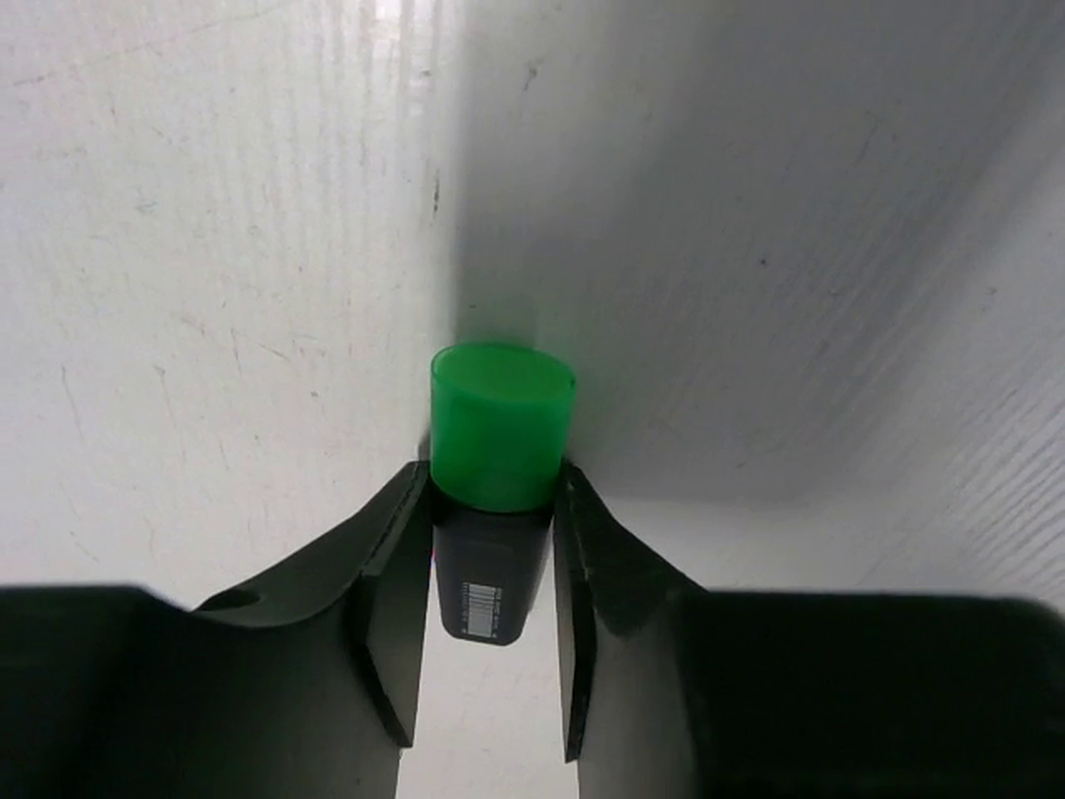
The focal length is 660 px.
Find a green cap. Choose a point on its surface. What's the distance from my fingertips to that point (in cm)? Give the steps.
Where the fingertips would meet: at (496, 479), depth ≈ 14.9 cm
Green cap: at (501, 395), depth ≈ 11.2 cm
Forward = object depth − fingertip depth = 11.2 − 14.9 = -3.7 cm
Right of the fingertips ≈ 0.2 cm
Down from the fingertips ≈ -1.9 cm
Straight-line distance = √(forward² + right² + down²) = √((-3.7)² + 0.2² + (-1.9)²) = 4.2 cm
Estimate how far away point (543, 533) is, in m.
0.138
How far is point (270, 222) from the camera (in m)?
0.112
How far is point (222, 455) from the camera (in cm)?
16.0
